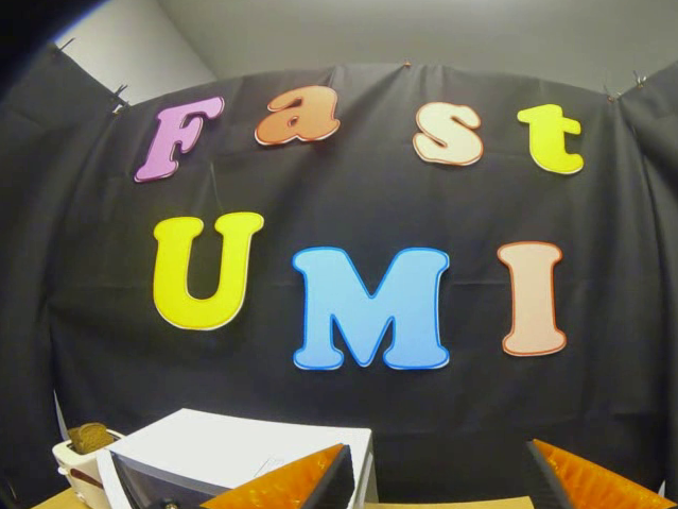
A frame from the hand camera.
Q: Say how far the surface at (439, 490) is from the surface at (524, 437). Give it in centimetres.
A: 25.8 cm
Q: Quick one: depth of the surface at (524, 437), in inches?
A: 23.3 in
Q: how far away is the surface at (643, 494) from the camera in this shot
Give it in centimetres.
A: 4.7 cm
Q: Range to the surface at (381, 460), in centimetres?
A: 64.2 cm
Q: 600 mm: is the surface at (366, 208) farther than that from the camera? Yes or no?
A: yes
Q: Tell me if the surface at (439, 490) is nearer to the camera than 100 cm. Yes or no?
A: yes
